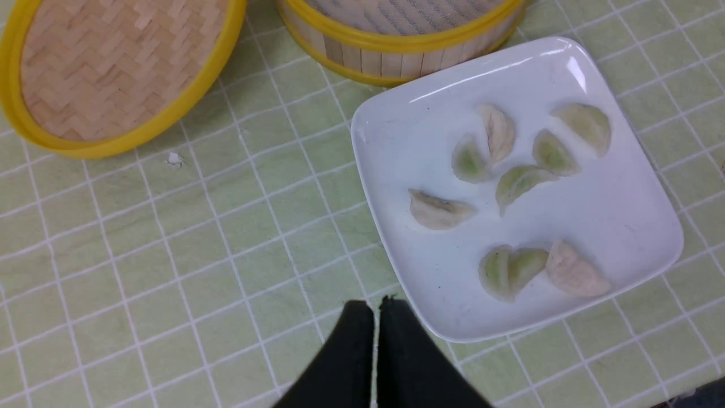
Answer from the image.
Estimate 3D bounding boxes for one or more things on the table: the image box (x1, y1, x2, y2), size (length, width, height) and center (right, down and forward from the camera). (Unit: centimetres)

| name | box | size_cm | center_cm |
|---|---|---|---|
| white square plate | [352, 37, 683, 342] | [23.6, 23.4, 2.2] | [12.6, -1.7, 44.6] |

